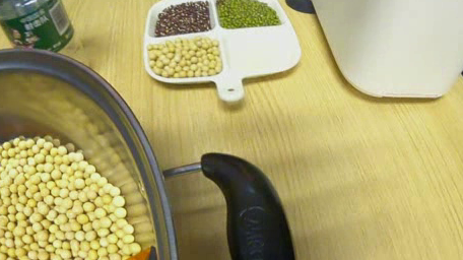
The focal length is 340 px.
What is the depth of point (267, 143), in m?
0.255
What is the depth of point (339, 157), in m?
0.241
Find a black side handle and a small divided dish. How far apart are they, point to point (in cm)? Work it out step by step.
Black side handle: at (259, 236), depth: about 11.0 cm
Small divided dish: at (259, 48), depth: about 30.4 cm
Gap across the image: about 14.3 cm
Depth gap = 30.4 - 11.0 = 19.4 cm
Total distance = sqrt(gap across the image^2 + depth gap^2) = sqrt(14.3^2 + 19.4^2) = 24.1 cm
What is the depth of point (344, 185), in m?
0.226
